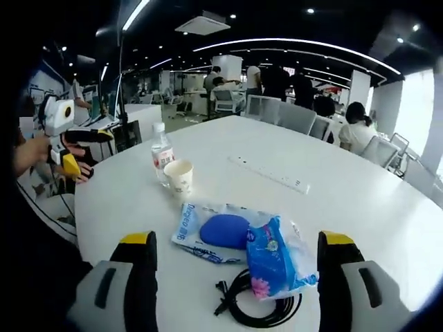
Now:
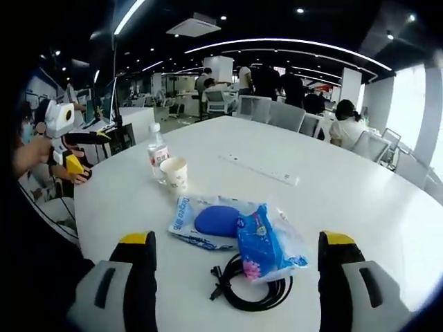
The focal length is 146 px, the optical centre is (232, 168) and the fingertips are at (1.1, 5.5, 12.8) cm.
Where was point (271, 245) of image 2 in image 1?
[283, 262]
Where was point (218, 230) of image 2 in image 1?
[225, 242]
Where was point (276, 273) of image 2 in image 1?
[287, 292]
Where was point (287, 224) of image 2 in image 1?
[300, 240]
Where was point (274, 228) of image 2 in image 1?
[287, 245]
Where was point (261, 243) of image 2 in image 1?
[271, 259]
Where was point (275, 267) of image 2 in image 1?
[286, 286]
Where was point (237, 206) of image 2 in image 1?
[246, 215]
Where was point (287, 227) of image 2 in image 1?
[301, 244]
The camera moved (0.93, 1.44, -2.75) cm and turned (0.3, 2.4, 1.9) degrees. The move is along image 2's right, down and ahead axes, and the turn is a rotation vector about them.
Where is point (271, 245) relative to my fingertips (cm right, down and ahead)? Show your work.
In image 1: (283, 262)
Lens distortion: too large to triangulate
Depth by eye ≈ 19.1 cm
Right of the camera ≈ 5.8 cm
Down from the camera ≈ 11.4 cm
Offset = (right, down, depth) - fingertips = (5.8, 11.4, 19.1) - (1.1, 5.5, 12.8) = (4.7, 5.9, 6.3) cm
Between the fingers? no
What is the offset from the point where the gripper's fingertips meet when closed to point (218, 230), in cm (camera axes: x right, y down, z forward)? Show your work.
In image 1: (225, 242)
Lens distortion: too large to triangulate
Depth by eye ≈ 28.1 cm
Right of the camera ≈ -3.0 cm
Down from the camera ≈ 12.7 cm
Offset = (right, down, depth) - fingertips = (-3.0, 12.7, 28.1) - (1.1, 5.5, 12.8) = (-4.1, 7.2, 15.3) cm
Between the fingers? no
